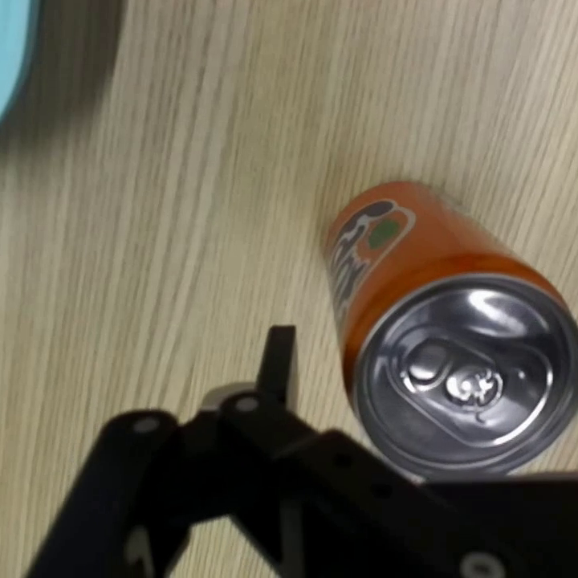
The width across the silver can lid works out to 2 inches.
